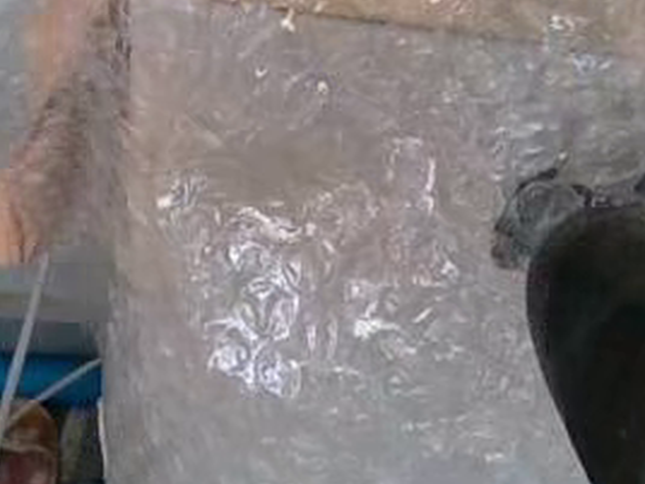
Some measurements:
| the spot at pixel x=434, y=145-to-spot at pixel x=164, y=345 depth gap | 4.7 cm |
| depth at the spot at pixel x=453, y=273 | 15.5 cm |
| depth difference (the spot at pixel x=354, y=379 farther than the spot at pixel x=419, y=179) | 2.4 cm |
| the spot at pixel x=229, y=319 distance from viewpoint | 17.4 cm |
